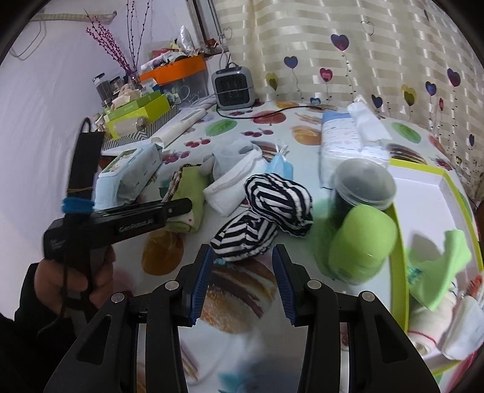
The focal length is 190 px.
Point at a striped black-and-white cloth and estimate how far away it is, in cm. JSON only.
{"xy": [279, 199], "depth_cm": 17.7}
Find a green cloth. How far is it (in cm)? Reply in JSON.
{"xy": [192, 184], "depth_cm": 24.4}
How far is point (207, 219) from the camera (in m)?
0.238
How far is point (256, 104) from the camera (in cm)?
52.3
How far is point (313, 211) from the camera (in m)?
0.213
